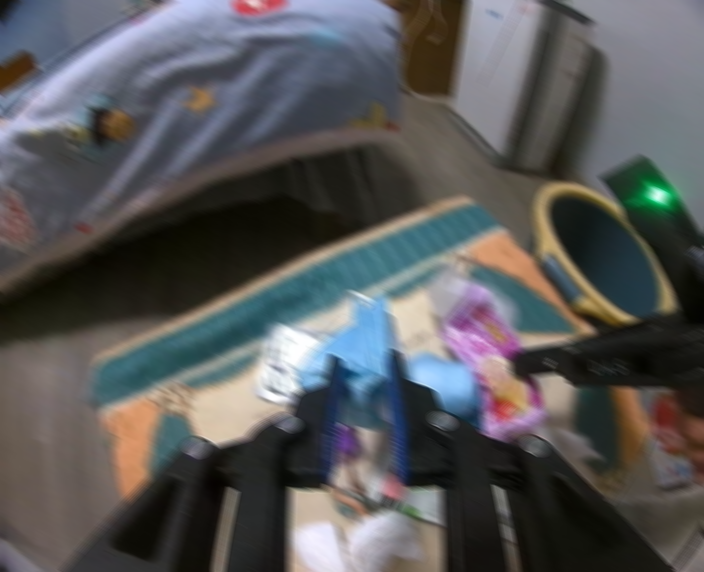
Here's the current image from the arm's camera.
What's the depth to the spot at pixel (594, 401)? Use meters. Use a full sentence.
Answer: In this image, the depth of the spot at pixel (594, 401) is roughly 0.217 metres.
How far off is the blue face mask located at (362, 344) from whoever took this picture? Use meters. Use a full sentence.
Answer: The blue face mask located at (362, 344) appears at a camera distance of 0.134 metres.
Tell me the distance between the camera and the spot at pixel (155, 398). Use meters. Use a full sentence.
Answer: Seen from the camera, the spot at pixel (155, 398) lies at a depth of 0.232 metres.
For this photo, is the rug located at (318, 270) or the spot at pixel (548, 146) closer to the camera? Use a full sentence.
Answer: Between the rug located at (318, 270) and the spot at pixel (548, 146), the one closer to the camera is the rug located at (318, 270).
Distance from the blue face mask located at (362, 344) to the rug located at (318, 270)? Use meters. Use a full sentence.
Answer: A string stretched from the rug located at (318, 270) to the blue face mask located at (362, 344) would measure 0.185 metres.
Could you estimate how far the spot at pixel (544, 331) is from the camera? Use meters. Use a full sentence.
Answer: Along the camera's viewing axis, the spot at pixel (544, 331) is 0.266 metres out.
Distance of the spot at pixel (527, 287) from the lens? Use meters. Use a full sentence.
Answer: Along the camera's viewing axis, the spot at pixel (527, 287) is 0.296 metres out.
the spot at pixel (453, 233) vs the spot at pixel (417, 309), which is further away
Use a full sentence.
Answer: Between the spot at pixel (453, 233) and the spot at pixel (417, 309), the one lying at greater depth is the spot at pixel (453, 233).
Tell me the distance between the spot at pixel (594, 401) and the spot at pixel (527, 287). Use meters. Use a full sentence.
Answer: The segment joining the spot at pixel (594, 401) and the spot at pixel (527, 287) has a length of 0.149 metres.
